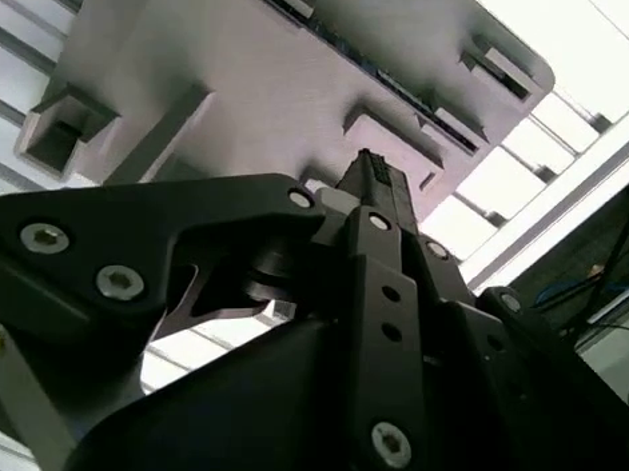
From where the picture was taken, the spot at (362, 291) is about 0.090 metres away.
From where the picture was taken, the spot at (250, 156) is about 0.302 metres away.
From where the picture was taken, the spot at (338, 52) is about 0.248 metres away.
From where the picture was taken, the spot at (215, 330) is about 0.388 metres away.
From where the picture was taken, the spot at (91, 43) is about 0.274 metres away.
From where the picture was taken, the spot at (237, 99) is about 0.283 metres away.
